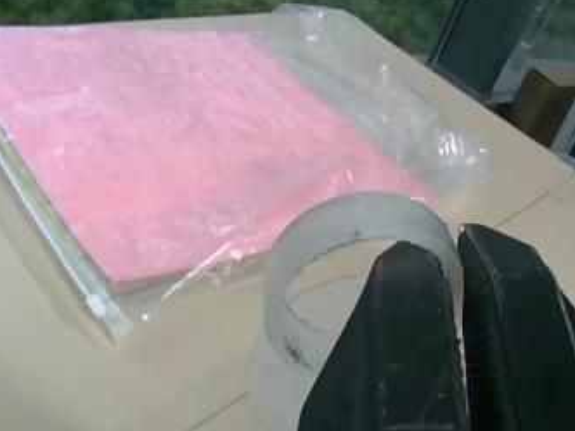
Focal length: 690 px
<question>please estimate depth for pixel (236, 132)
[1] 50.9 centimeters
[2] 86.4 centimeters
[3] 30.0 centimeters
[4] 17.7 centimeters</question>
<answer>1</answer>
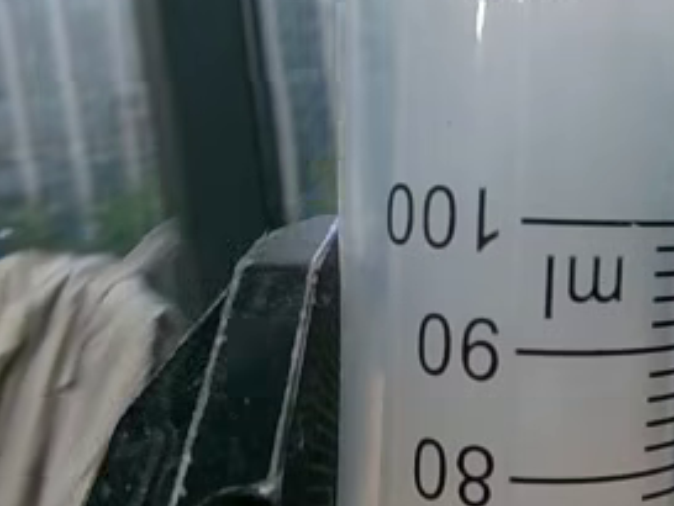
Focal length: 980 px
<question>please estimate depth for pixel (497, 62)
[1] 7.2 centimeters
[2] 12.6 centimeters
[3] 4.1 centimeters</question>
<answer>1</answer>
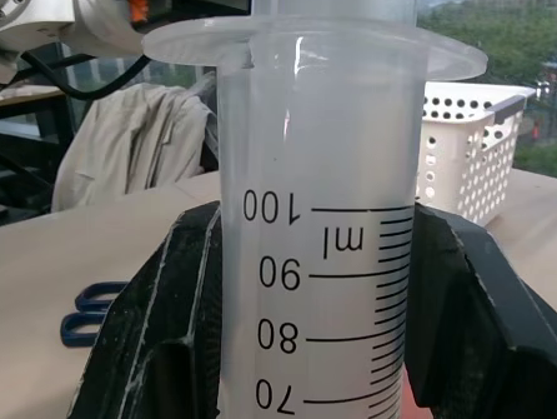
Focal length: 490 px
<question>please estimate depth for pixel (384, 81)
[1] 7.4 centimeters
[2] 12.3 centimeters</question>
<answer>1</answer>
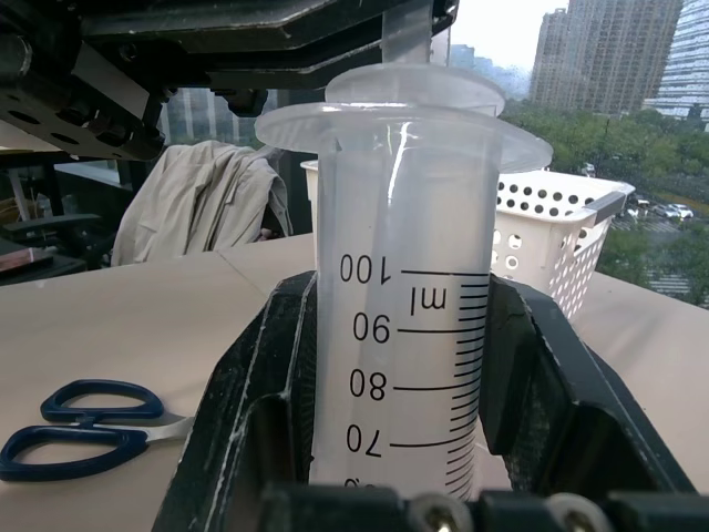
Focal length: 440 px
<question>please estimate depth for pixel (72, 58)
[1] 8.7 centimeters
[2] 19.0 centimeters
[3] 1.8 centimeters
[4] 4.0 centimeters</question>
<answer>1</answer>
